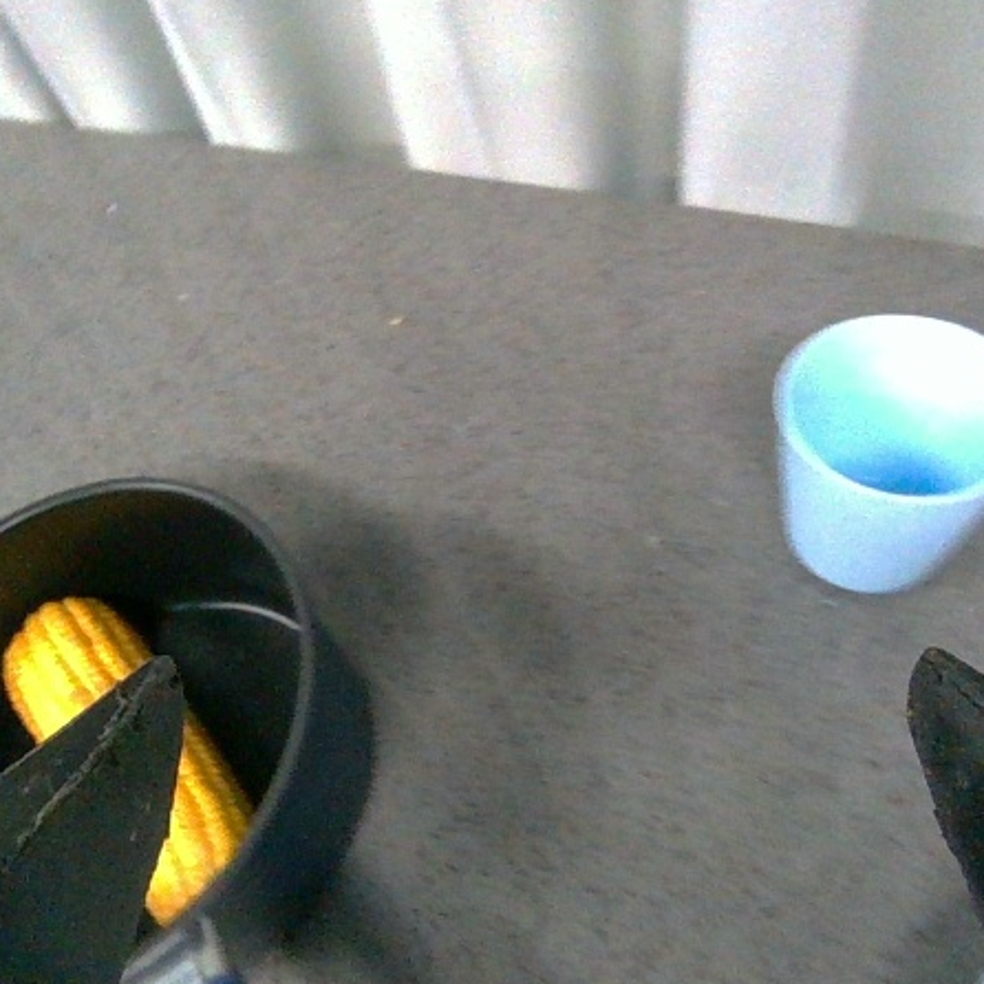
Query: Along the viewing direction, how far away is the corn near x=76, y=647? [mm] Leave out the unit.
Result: 330
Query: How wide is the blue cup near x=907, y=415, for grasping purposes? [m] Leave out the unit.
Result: 0.099
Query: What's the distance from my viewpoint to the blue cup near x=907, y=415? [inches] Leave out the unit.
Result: 12.3
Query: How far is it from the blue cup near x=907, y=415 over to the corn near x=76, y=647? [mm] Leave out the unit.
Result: 318
